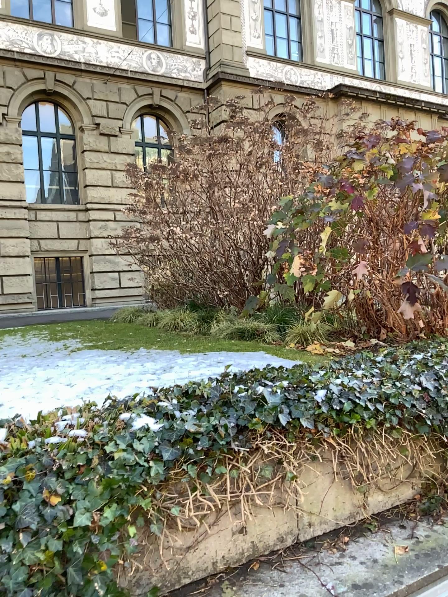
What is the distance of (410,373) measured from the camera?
7.66 feet

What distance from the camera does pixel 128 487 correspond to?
1.49m

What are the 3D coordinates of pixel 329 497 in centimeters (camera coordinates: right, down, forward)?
(44, 85, 206)

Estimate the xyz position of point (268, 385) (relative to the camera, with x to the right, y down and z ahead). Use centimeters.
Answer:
(20, 41, 216)

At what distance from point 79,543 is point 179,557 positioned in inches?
18.9

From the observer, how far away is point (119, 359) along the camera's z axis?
159 inches

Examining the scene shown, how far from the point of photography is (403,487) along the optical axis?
227 centimetres

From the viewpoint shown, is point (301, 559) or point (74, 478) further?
point (301, 559)

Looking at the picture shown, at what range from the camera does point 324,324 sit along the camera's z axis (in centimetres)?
448

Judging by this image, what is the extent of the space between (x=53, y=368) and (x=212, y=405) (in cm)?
218

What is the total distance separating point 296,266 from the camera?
380cm

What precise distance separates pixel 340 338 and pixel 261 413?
9.50ft

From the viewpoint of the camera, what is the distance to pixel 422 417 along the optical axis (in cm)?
221

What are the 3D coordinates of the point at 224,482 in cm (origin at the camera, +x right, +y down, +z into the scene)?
(0, 68, 176)

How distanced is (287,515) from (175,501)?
0.53 meters

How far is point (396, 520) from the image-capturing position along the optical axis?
6.91 feet

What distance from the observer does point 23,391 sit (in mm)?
3059

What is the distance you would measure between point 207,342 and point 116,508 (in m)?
3.33

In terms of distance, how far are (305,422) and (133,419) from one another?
67 centimetres
